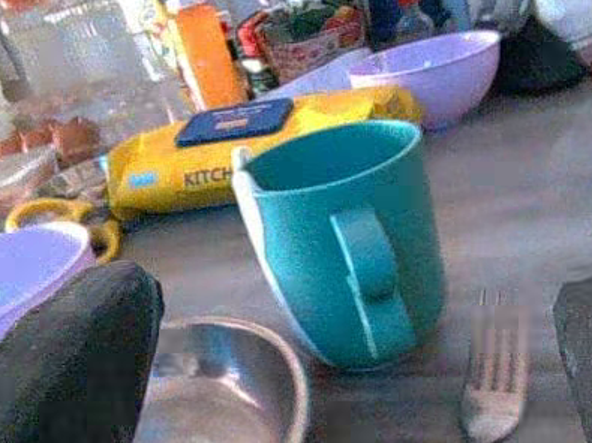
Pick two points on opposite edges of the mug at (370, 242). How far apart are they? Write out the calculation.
True size ~ 6.9 cm
Endpoints: (262, 267), (435, 228)
Size in pixels = sqrt((435 - 262)**2 + (267 - 228)**2) = 177 px
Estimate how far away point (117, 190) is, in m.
0.47
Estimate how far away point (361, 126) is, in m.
0.27
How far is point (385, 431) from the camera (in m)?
0.22
